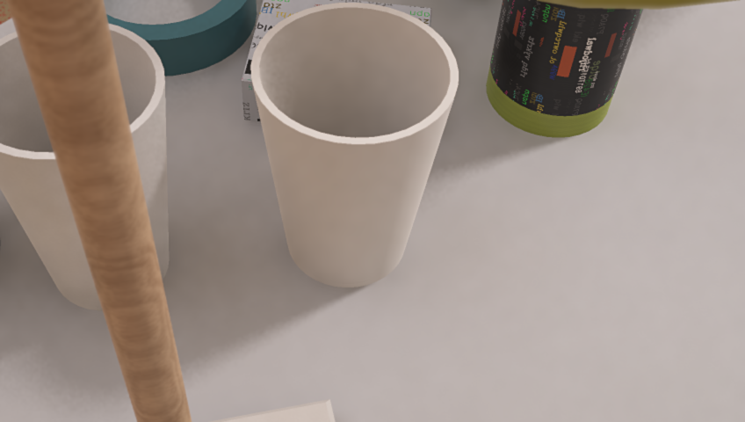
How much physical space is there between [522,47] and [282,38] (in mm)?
130

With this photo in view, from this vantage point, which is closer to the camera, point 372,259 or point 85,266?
point 85,266

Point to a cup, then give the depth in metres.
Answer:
[354,96], 0.389 metres

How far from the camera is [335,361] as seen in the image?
1.235 ft

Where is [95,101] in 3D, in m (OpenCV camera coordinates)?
(-0.047, -0.018, 0.158)

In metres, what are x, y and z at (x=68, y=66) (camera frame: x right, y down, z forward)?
(-0.049, -0.023, 0.150)

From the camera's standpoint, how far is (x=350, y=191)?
338mm

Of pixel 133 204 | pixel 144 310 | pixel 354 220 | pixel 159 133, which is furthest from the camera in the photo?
pixel 354 220

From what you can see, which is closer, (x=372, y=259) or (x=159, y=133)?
(x=159, y=133)

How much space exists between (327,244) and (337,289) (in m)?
0.03

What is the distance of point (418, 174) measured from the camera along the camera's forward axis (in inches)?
13.70

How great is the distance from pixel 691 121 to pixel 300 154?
239 mm

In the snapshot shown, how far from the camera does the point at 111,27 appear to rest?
341 mm

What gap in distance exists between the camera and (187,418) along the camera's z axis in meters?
0.26

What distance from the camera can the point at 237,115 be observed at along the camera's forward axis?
1.512 feet

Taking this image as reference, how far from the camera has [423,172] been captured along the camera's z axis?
351 millimetres

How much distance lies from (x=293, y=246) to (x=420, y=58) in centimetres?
9.5

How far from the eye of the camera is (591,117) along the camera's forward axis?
0.46 meters
